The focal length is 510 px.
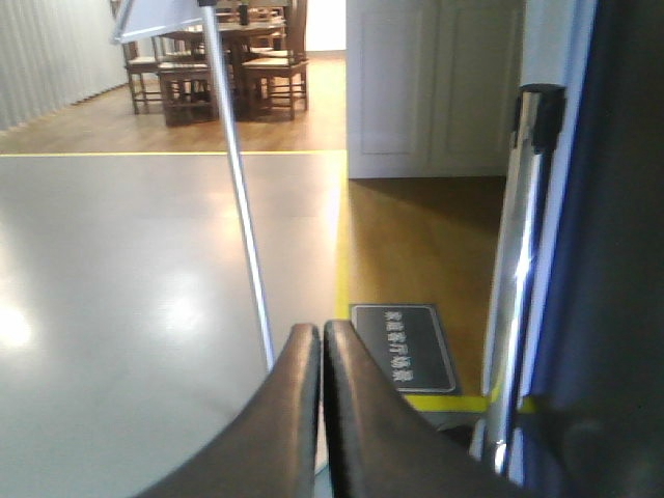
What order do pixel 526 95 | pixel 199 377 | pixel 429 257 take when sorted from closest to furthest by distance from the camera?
pixel 526 95, pixel 199 377, pixel 429 257

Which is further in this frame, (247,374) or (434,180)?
(434,180)

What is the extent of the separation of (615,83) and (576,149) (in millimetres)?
119

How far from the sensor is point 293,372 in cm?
9.1

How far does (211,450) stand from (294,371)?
0.03 m

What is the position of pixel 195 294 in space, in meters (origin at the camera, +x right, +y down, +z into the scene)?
(-0.440, 0.242, 1.875)

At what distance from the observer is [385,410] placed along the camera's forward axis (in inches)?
3.10

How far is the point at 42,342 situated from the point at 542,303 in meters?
1.49

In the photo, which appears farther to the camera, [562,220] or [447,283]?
[447,283]

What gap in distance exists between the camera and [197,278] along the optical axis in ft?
6.52

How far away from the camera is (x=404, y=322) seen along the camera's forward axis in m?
1.71

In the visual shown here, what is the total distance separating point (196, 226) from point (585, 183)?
1917 millimetres

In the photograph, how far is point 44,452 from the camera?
1.25m

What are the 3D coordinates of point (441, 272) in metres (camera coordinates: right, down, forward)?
(0.485, 0.173, 1.990)

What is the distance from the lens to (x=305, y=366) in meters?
0.09

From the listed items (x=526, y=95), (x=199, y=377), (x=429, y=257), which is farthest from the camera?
(x=429, y=257)

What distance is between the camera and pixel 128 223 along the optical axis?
2.52 m

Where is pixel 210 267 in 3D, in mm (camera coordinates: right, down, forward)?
(-428, 158, 2067)

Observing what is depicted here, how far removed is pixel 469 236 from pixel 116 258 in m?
1.51

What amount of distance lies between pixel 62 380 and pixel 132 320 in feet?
0.99

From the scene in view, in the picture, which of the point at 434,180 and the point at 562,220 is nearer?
the point at 562,220

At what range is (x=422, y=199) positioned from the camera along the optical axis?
102.98 inches

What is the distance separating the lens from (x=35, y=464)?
122.9cm
